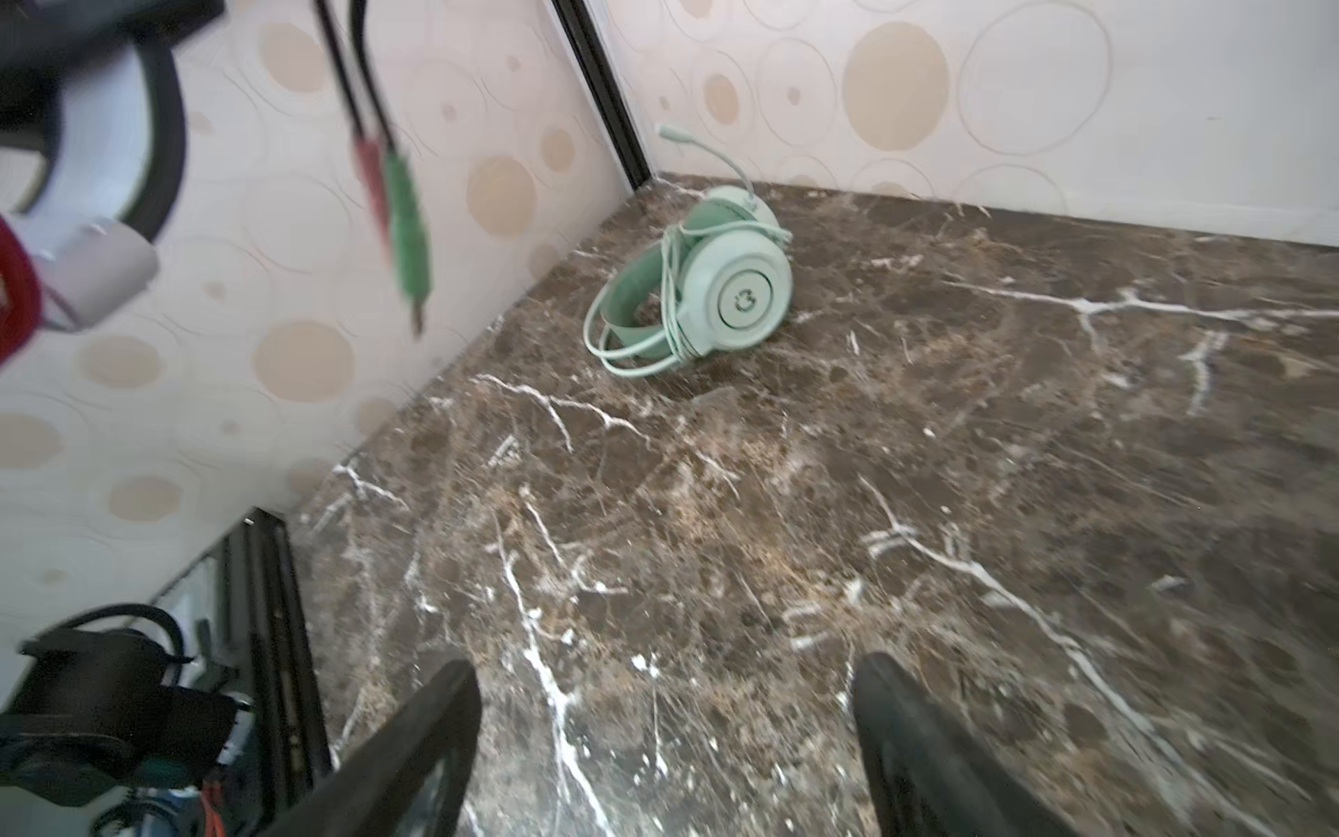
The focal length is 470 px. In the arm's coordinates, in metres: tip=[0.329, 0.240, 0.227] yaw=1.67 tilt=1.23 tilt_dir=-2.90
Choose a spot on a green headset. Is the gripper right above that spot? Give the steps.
Green headset: pixel (718, 268)
Spot straight below the gripper: (814, 794)
Gap right in the image ≈ 0.003 m
Gap up in the image ≈ 0.318 m
Image right, in the arm's axes = (cos(yaw), sin(yaw)) = (cos(1.67), sin(1.67)) = (-0.099, 0.995)
Image up, in the arm's axes = (-sin(yaw), cos(yaw)) = (-0.995, -0.099)
Move = gap right * image right + gap up * image up = 0.003 * (-0.099, 0.995) + 0.318 * (-0.995, -0.099) = (-0.317, -0.028) m
Goal = tip + move = (0.329, 0.240) + (-0.317, -0.028) = (0.012, 0.212) m
Distance to move = sqrt((-0.317)^2 + (-0.028)^2) = 0.318 m
Lined up (within 0.02 m)? 0.318 >= 0.02, so no
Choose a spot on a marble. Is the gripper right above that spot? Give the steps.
Marble: pixel (1006, 475)
Spot straight below the gripper: (814, 794)
Gap right in the image ≈ 0.152 m
Gap up in the image ≈ 0.147 m
Image right, in the arm's axes = (cos(yaw), sin(yaw)) = (cos(1.67), sin(1.67)) = (-0.099, 0.995)
Image up, in the arm's axes = (-sin(yaw), cos(yaw)) = (-0.995, -0.099)
Move = gap right * image right + gap up * image up = 0.152 * (-0.099, 0.995) + 0.147 * (-0.995, -0.099) = (-0.161, 0.137) m
Goal = tip + move = (0.329, 0.240) + (-0.161, 0.137) = (0.168, 0.377) m
Distance to move = sqrt((-0.161)^2 + 0.137^2) = 0.211 m
Lined up (within 0.02 m)? 0.211 >= 0.02, so no
